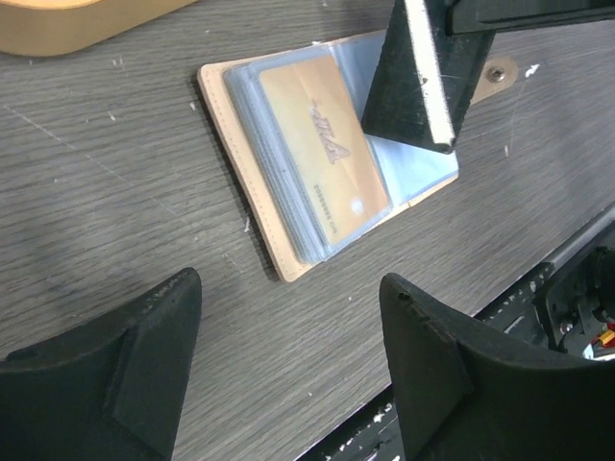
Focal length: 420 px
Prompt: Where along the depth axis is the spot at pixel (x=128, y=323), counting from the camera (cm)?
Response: 9.5 cm

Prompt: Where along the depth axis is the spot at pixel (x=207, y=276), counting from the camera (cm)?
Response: 17.9 cm

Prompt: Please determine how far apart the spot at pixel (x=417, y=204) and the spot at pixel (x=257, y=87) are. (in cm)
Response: 12.9 cm

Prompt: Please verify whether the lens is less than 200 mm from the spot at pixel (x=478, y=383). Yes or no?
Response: Yes

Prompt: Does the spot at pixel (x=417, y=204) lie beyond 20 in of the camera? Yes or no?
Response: No

